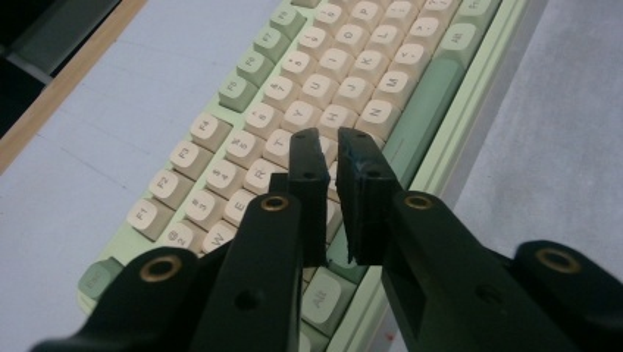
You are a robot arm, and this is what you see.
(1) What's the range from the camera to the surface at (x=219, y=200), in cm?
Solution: 16.1 centimetres
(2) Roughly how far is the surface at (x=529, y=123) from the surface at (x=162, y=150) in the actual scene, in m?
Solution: 0.234 metres
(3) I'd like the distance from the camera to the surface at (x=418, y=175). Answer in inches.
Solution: 5.6 inches
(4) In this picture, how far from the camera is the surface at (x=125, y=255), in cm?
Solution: 16.6 centimetres
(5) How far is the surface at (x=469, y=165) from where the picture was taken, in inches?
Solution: 6.3 inches
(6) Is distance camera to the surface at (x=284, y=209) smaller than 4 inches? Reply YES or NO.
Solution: YES
